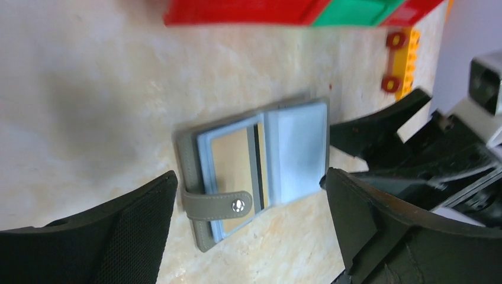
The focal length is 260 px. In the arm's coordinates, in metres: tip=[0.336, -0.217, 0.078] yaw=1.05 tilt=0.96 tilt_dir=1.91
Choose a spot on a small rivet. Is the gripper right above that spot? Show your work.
Small rivet: pixel (237, 203)
Where the gripper would land: (205, 158)
Offset right in the picture ≈ 0.015 m
Offset up in the picture ≈ -0.034 m
Picture right, in the arm's axes = (cos(yaw), sin(yaw)) = (cos(1.05), sin(1.05)) = (0.498, 0.867)
Picture up, in the arm's axes = (-sin(yaw), cos(yaw)) = (-0.867, 0.498)
Move = offset right * picture right + offset up * picture up = 0.015 * (0.498, 0.867) + (-0.034) * (-0.867, 0.498) = (0.037, -0.004) m
New position = tip + move = (0.336, -0.217) + (0.037, -0.004) = (0.373, -0.221) m
Length of the move = sqrt(0.037^2 + (-0.004)^2) = 0.037 m
Lined up (within 0.02 m)? 0.037 >= 0.02, so no
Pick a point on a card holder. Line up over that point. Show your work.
Card holder: pixel (253, 155)
Where the gripper would land: (205, 158)
Offset right in the picture ≈ 0.049 m
Offset up in the picture ≈ -0.007 m
Picture right, in the arm's axes = (cos(yaw), sin(yaw)) = (cos(1.05), sin(1.05)) = (0.498, 0.867)
Picture up, in the arm's axes = (-sin(yaw), cos(yaw)) = (-0.867, 0.498)
Move = offset right * picture right + offset up * picture up = 0.049 * (0.498, 0.867) + (-0.007) * (-0.867, 0.498) = (0.030, 0.039) m
New position = tip + move = (0.336, -0.217) + (0.030, 0.039) = (0.366, -0.178) m
Length of the move = sqrt(0.030^2 + 0.039^2) = 0.049 m
Lined up to begin with (within 0.02 m)? 0.049 >= 0.02, so no
